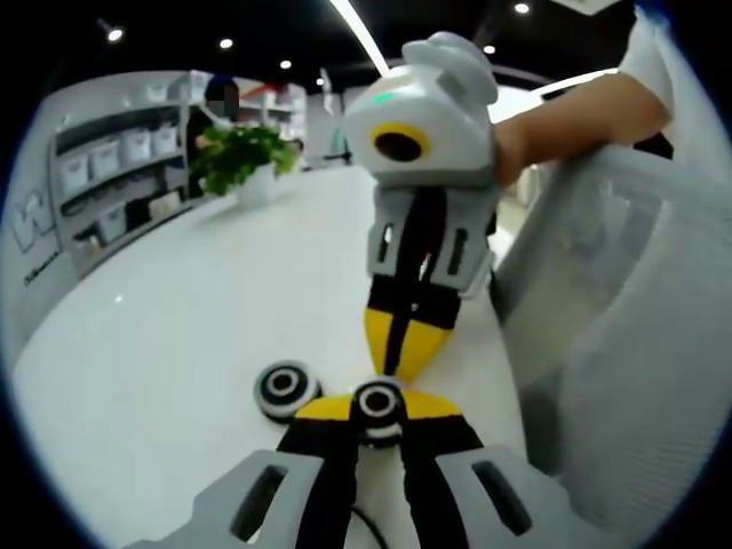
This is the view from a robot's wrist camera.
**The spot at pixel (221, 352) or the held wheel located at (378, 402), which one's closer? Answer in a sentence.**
That would be the held wheel located at (378, 402).

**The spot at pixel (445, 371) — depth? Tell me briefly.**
6.1 inches or so.

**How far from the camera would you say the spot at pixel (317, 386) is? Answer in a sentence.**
The depth is 5.3 inches.

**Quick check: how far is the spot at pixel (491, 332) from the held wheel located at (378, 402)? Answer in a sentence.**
The distance is about 4.6 inches.

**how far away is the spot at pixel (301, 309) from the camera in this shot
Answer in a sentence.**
Its depth is about 8.9 inches.

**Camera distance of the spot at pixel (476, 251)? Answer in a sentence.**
It's roughly 4.7 inches from the lens.

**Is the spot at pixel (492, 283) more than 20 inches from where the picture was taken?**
No

